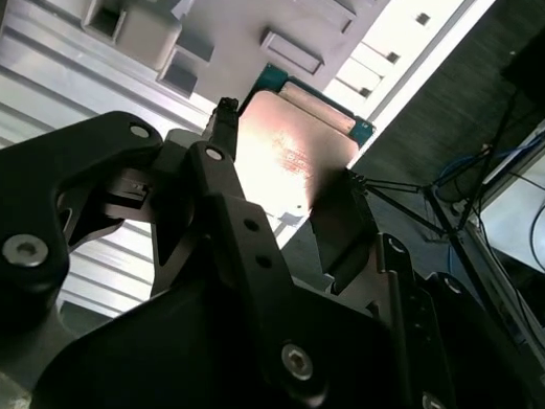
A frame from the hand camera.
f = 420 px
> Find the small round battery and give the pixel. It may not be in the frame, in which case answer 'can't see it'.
can't see it
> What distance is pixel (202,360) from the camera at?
6.5 cm
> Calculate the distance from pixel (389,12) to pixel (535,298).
174.4 cm
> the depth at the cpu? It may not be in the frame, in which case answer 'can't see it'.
14.4 cm
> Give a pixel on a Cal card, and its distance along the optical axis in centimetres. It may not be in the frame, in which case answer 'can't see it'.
can't see it
